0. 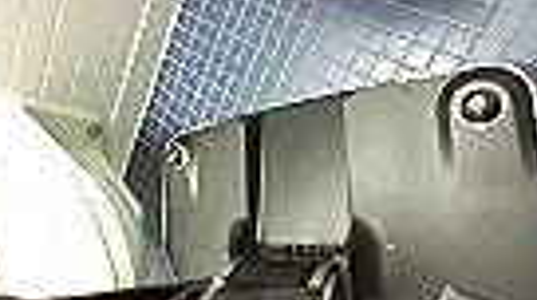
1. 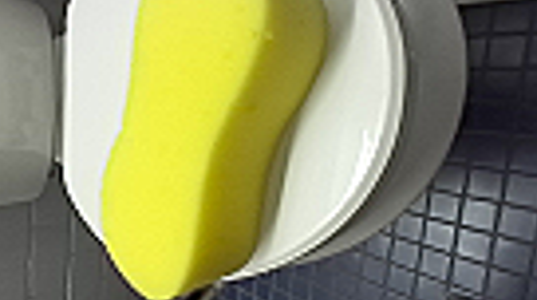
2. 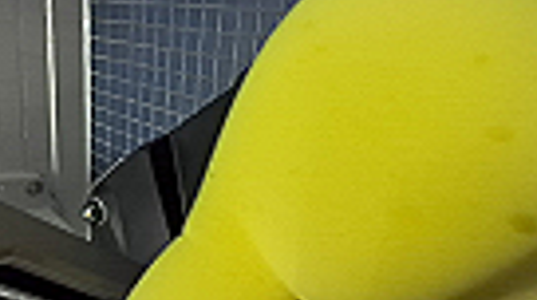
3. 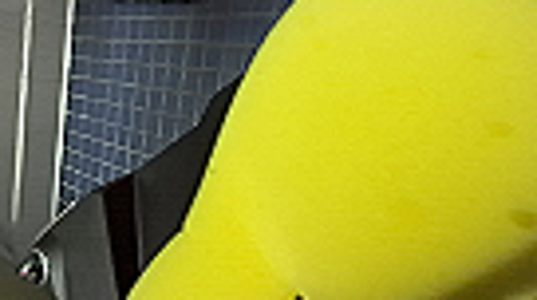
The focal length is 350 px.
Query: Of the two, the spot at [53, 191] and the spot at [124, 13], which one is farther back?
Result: The spot at [53, 191]
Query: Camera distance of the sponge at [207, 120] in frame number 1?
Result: 19.9 centimeters
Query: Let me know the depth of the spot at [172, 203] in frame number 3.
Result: 42.5 centimeters
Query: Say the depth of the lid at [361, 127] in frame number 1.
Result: 20.4 centimeters
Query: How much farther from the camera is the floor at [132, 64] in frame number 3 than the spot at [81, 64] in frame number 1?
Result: 37.7 centimeters
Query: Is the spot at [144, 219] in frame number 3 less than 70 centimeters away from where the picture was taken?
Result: Yep
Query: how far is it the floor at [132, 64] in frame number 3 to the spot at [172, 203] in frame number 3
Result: 50.9 centimeters
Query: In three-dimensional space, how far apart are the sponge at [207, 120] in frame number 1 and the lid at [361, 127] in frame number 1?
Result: 9.0 centimeters
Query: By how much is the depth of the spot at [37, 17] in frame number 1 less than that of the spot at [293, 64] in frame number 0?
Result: 34.0 centimeters
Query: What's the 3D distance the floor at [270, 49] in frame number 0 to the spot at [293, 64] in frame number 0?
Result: 8.8 centimeters
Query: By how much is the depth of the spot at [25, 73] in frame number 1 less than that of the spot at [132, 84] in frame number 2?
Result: 45.4 centimeters
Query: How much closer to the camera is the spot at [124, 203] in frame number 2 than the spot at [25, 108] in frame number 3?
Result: 33.5 centimeters
